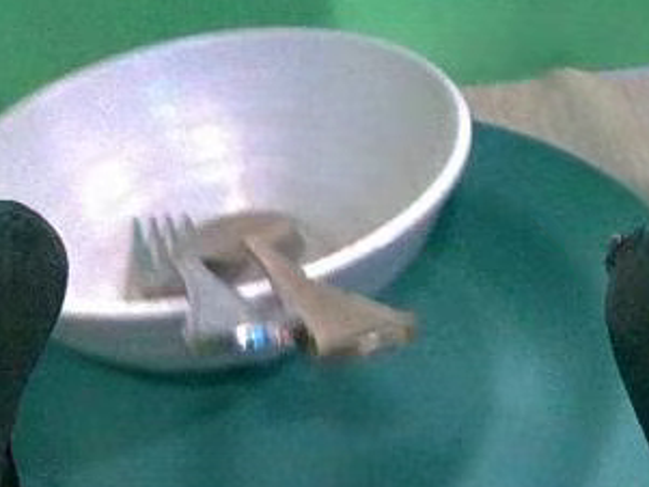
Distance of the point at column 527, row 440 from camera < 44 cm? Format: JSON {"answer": true}
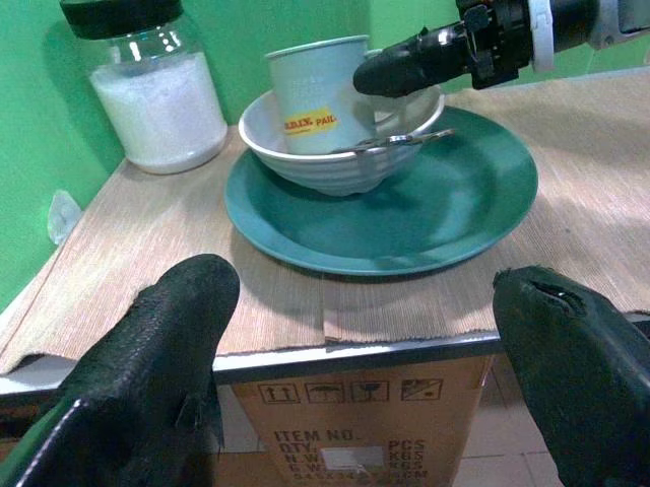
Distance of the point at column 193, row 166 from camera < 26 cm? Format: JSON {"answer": false}
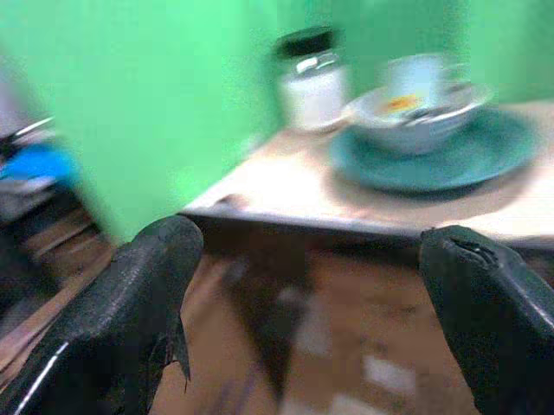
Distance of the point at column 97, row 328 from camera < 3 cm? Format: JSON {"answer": false}
